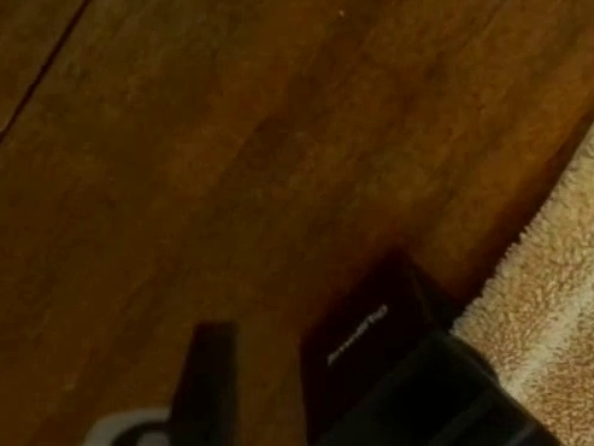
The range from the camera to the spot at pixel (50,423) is 30 cm.
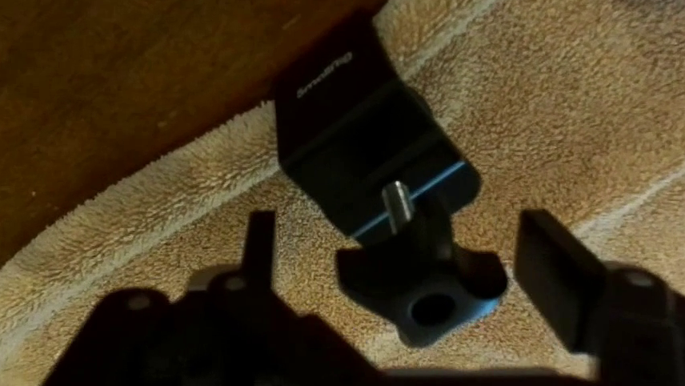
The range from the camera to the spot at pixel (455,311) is 15 cm.
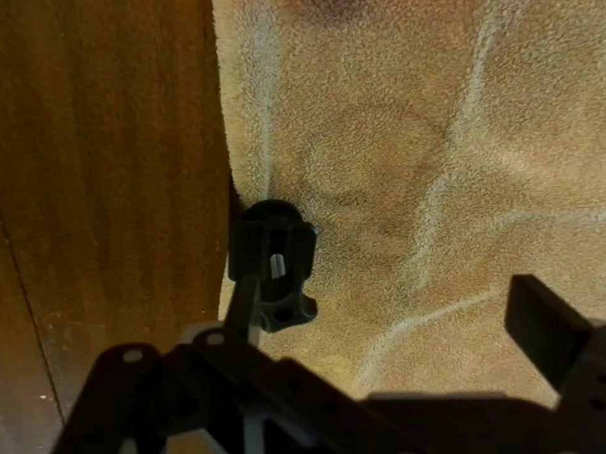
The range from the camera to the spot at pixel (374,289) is 41 cm.
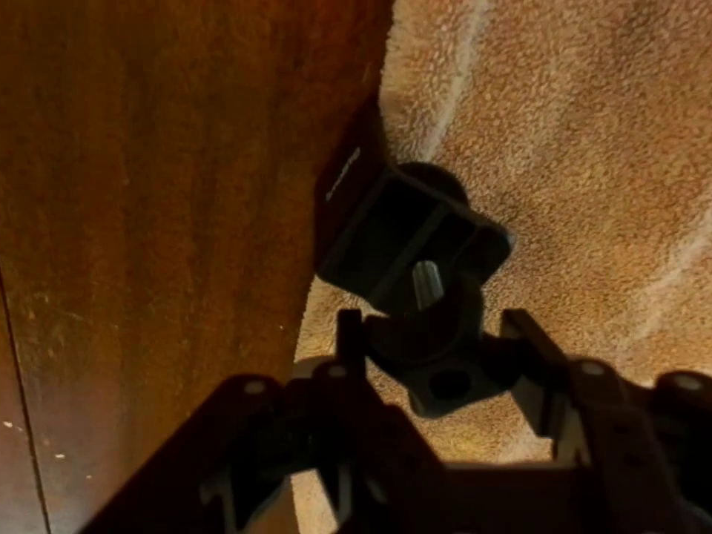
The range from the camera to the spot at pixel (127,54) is 20 cm.
